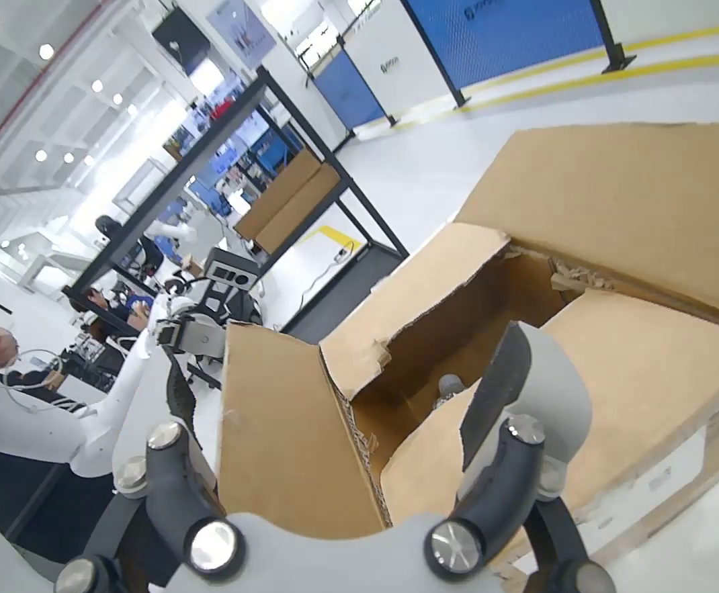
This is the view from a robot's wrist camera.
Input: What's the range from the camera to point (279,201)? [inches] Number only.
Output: 35.4
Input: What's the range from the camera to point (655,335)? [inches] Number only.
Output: 7.1
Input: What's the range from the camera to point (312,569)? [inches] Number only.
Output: 2.2
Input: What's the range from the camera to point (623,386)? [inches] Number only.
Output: 6.9
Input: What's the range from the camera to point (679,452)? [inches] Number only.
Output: 6.3
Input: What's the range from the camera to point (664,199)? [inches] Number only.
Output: 8.5
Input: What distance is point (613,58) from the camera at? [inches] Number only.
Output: 69.2
